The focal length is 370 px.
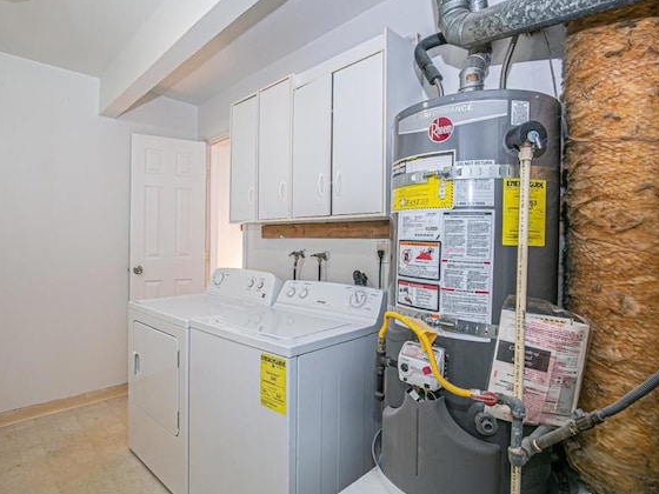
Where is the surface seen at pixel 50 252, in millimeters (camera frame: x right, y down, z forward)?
(-2177, 42, 2753)

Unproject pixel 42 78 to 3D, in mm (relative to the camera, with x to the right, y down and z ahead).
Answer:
(-2189, -1289, 2691)

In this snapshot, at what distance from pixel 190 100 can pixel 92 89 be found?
815 millimetres

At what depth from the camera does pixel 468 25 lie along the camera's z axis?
1.30 meters

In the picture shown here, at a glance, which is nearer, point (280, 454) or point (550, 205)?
point (550, 205)

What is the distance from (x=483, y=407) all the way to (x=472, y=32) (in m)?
1.22

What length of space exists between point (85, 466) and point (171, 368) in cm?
97

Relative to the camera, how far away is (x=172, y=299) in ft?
7.53

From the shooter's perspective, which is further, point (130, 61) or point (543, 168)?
point (130, 61)

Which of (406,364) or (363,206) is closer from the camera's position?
(406,364)

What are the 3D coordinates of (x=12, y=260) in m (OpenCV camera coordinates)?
(-2.34, 0.10, 2.59)

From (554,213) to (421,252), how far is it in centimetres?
40

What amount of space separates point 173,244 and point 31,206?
1.08 m

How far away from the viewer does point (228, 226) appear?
4.15 metres

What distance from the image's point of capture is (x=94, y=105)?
293cm

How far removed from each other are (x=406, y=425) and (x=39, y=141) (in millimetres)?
3204

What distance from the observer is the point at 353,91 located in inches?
68.1

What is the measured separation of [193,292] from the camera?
11.2 ft

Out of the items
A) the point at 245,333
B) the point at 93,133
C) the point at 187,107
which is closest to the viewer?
the point at 245,333

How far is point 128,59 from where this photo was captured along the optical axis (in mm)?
2414

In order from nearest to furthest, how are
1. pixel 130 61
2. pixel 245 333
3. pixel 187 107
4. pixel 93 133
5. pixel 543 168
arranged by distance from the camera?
1. pixel 543 168
2. pixel 245 333
3. pixel 130 61
4. pixel 93 133
5. pixel 187 107

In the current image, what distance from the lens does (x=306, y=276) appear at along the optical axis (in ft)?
7.90

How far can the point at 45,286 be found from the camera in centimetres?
274
